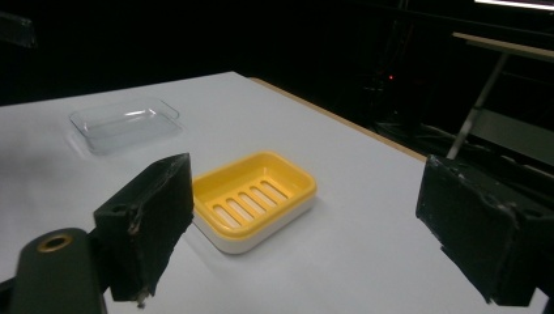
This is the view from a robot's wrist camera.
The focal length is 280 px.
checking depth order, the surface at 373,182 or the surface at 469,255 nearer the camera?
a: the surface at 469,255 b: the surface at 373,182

a

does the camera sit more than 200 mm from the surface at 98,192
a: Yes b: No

a

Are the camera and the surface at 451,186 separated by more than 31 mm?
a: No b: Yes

b

